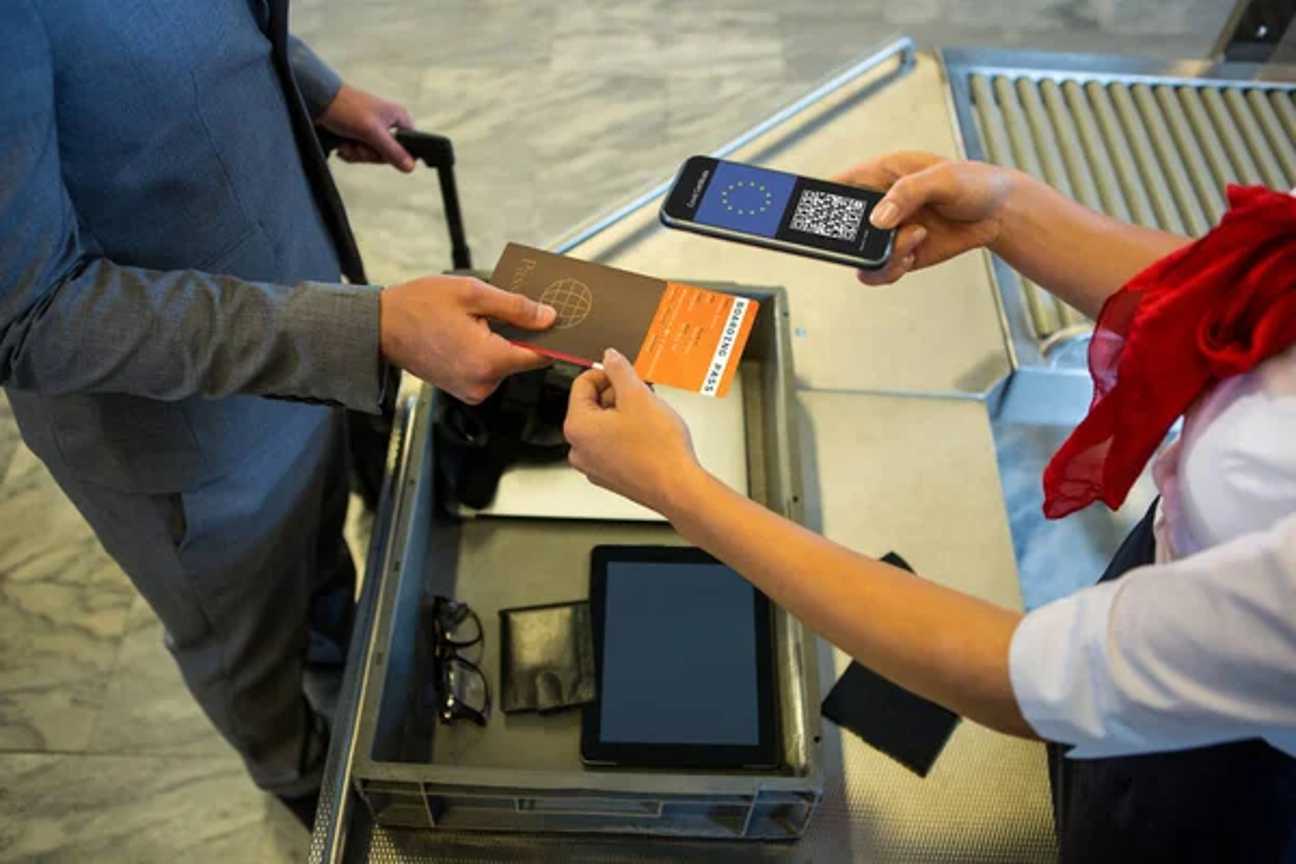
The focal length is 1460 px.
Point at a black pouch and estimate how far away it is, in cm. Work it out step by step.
Position in the image: (891, 713)
Edge pixels: (854, 662), (929, 770)
Span in pixels = √((929 − 854)² + (770 − 662)²) = 131 px
Real span ≈ 10.3 cm
Distance from the camera = focal length × real span / span in pixels = 1460 × 10.3 / 131 = 114.8 cm
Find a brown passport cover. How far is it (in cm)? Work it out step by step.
Position in the image: (579, 305)
Edge pixels: (491, 279), (651, 325)
Span in pixels = √((651 − 491)² + (325 − 279)²) = 166 px
Real span ≈ 12.2 cm
Distance from the camera = focal length × real span / span in pixels = 1460 × 12.2 / 166 = 107.3 cm
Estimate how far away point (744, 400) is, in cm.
129.3
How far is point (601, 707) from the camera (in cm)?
110.3
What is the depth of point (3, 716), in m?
1.690
